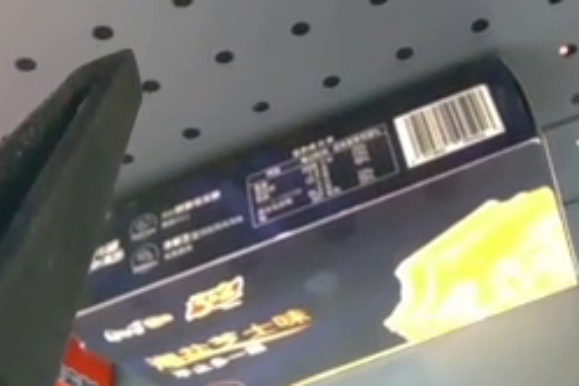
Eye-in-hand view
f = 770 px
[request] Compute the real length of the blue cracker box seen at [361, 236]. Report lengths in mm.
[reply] It's 157 mm long.
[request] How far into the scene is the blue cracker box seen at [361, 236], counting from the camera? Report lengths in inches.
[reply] I'd estimate 9.3 in.
